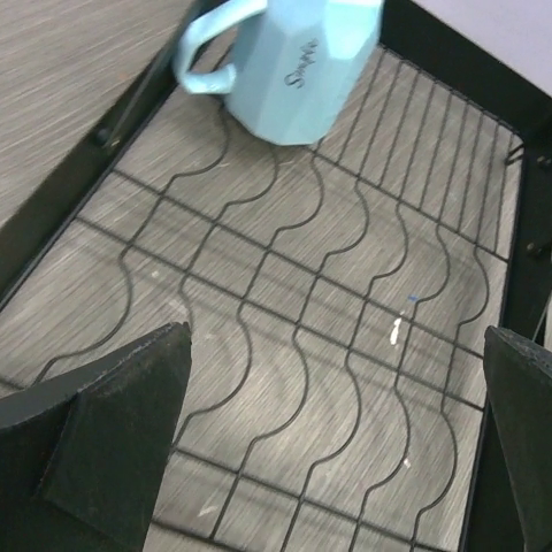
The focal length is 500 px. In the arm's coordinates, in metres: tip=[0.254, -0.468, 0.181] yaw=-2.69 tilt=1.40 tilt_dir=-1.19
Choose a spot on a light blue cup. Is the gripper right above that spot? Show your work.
Light blue cup: pixel (306, 39)
Going straight down, the gripper lands at: (224, 438)
Offset right in the image ≈ -0.004 m
Offset up in the image ≈ 0.189 m
Image right, in the arm's axes = (cos(yaw), sin(yaw)) = (cos(-2.69), sin(-2.69)) = (-0.900, -0.436)
Image up, in the arm's axes = (-sin(yaw), cos(yaw)) = (0.436, -0.900)
Move = offset right · image right + offset up · image up = -0.004 · (-0.900, -0.436) + 0.189 · (0.436, -0.900) = (0.086, -0.168) m
New position = tip + move = (0.254, -0.468) + (0.086, -0.168) = (0.340, -0.636) m
Distance to move = √(0.086² + (-0.168)²) = 0.189 m
Lined up (within 0.02 m)? 0.189 ≥ 0.02, so no
